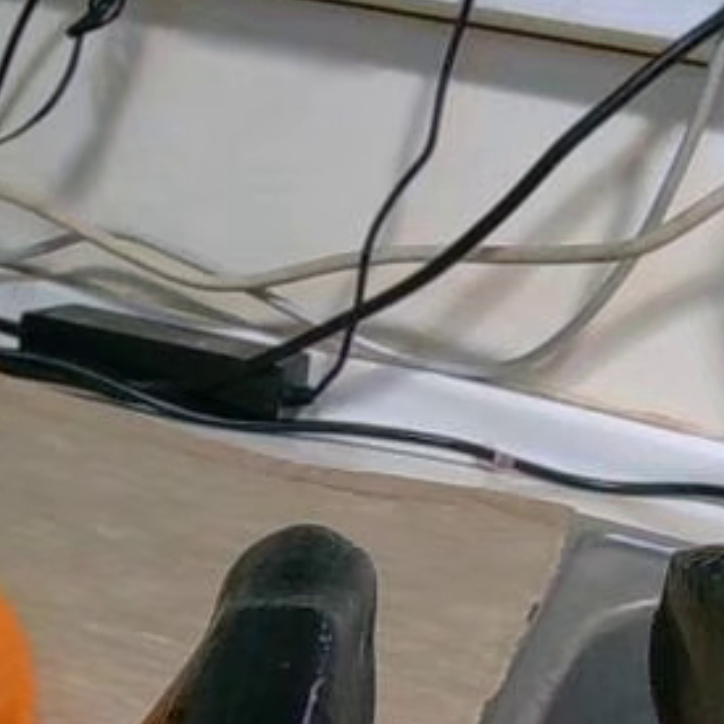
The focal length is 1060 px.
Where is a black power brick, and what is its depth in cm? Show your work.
Position in the image: (193, 367)
Opposite edges: (18, 329), (301, 393)
Size in the image = sqrt((301 - 18)^2 + (393 - 329)^2) = 290 px
Physical size: about 14.4 cm
Depth = focal length * physical size / size in the image = 1060 * 14.4 / 290 = 52.6 cm
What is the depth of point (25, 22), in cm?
54.6
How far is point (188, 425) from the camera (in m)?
0.49
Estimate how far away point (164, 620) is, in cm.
27.8
